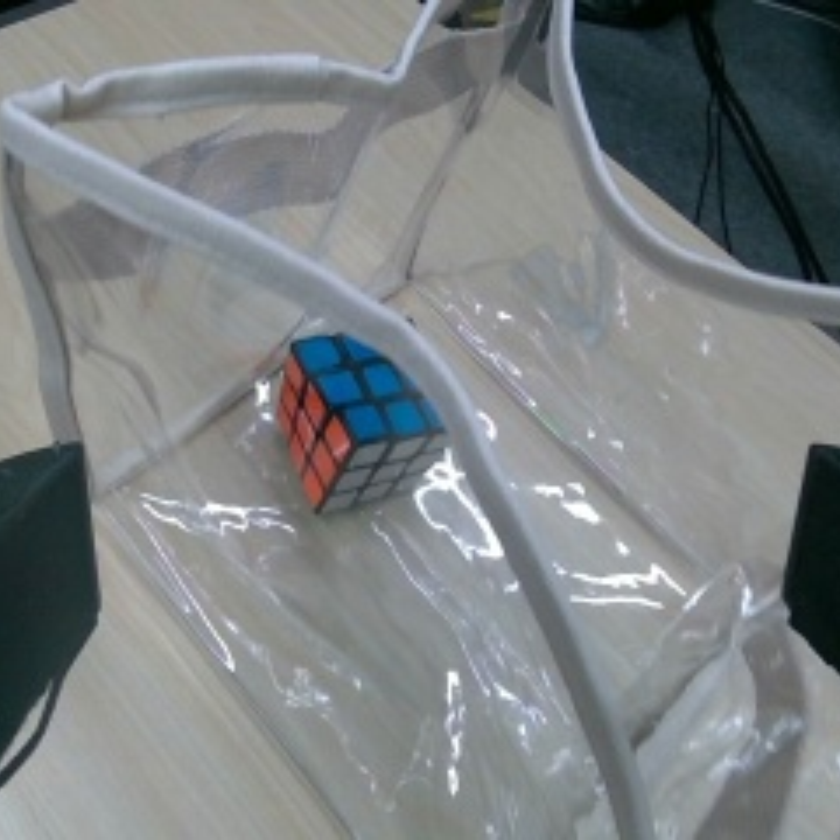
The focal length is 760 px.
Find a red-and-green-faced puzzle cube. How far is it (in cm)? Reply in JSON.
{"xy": [355, 418], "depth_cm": 29.6}
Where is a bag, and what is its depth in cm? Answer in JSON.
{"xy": [505, 649], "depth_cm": 32.6}
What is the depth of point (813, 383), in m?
0.416
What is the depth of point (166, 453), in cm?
35.1
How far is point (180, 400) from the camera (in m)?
0.364
